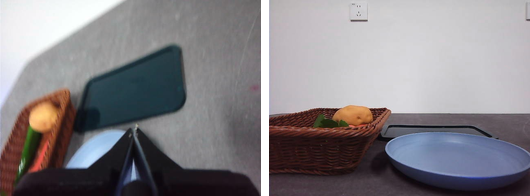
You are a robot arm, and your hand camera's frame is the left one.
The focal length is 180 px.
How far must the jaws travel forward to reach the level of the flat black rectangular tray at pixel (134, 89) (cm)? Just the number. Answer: 25.4
